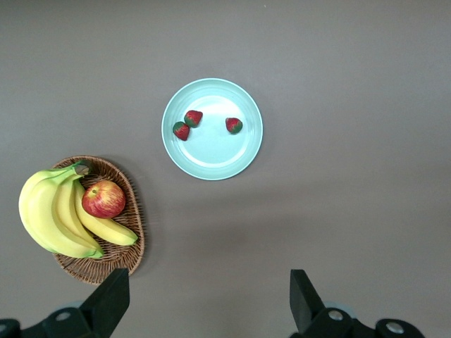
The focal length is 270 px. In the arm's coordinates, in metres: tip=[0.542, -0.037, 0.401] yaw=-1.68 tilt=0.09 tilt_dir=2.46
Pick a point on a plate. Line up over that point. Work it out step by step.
Plate: at (211, 158)
Going straight down, the gripper lands at: (232, 171)
Offset right in the image ≈ -0.043 m
Offset up in the image ≈ 0.024 m
Image right, in the arm's axes = (cos(yaw), sin(yaw)) = (cos(-1.68), sin(-1.68)) = (-0.109, -0.994)
Image up, in the arm's axes = (-sin(yaw), cos(yaw)) = (0.994, -0.109)
Move = offset right × image right + offset up × image up = -0.043 × (-0.109, -0.994) + 0.024 × (0.994, -0.109) = (0.029, 0.040) m
Goal = tip + move = (0.542, -0.037) + (0.029, 0.040) = (0.571, 0.003) m
Length of the move = √(0.029² + 0.040²) = 0.049 m
Lined up before the move (within 0.02 m)? 0.049 ≥ 0.02, so no
